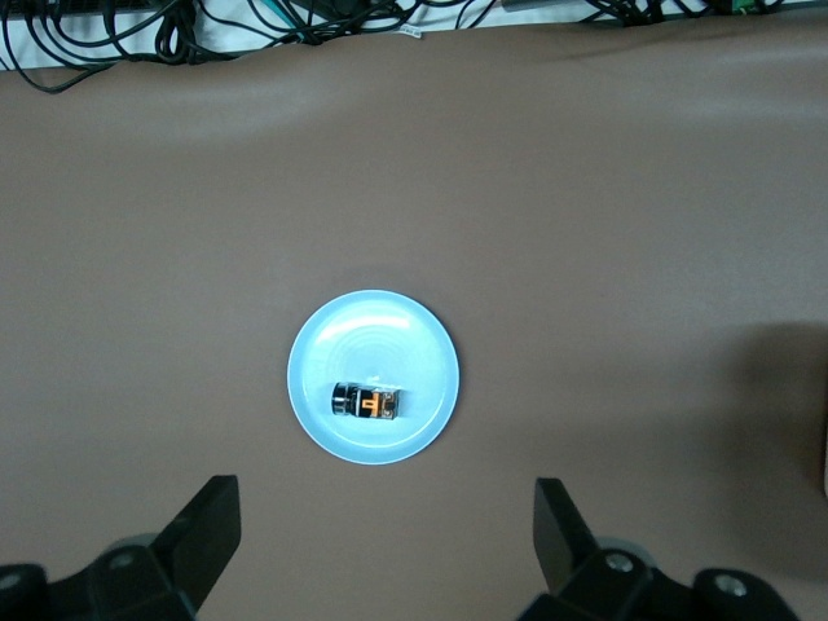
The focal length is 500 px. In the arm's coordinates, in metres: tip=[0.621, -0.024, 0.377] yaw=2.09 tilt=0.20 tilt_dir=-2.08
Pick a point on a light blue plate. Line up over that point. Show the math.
Light blue plate: pixel (369, 337)
Where the gripper would land: (446, 402)
Offset right in the picture ≈ -0.083 m
Offset up in the picture ≈ 0.072 m
Picture right, in the arm's axes = (cos(yaw), sin(yaw)) = (cos(2.09), sin(2.09)) = (-0.496, 0.868)
Picture up, in the arm's axes = (-sin(yaw), cos(yaw)) = (-0.868, -0.496)
Move = offset right · picture right + offset up · picture up = -0.083 · (-0.496, 0.868) + 0.072 · (-0.868, -0.496) = (-0.021, -0.108) m
Goal = tip + move = (0.621, -0.024) + (-0.021, -0.108) = (0.600, -0.132) m
Distance to move = √((-0.021)² + (-0.108)²) = 0.110 m
Already lined up (within 0.02 m)? 0.110 ≥ 0.02, so no
